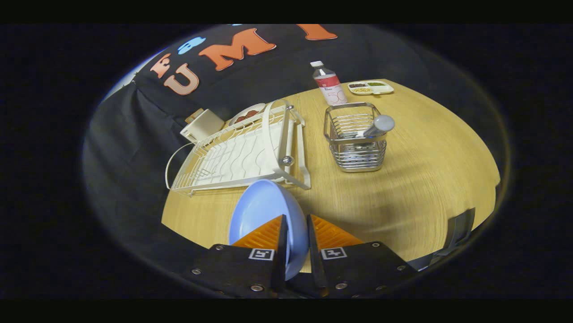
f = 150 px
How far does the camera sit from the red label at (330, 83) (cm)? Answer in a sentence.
The distance from the camera to the red label at (330, 83) is 30.5cm.
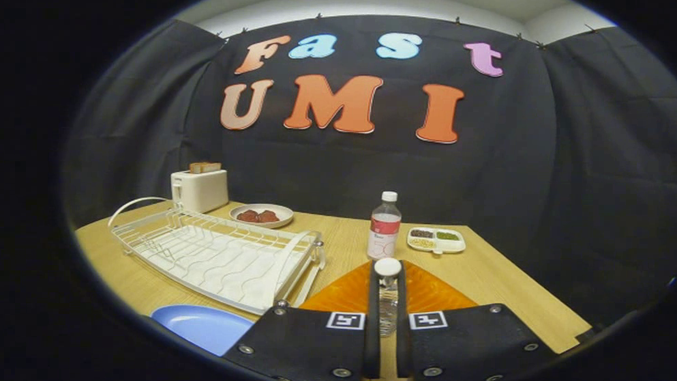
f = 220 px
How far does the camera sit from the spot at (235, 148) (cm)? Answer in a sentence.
The distance from the camera to the spot at (235, 148) is 78.6cm.
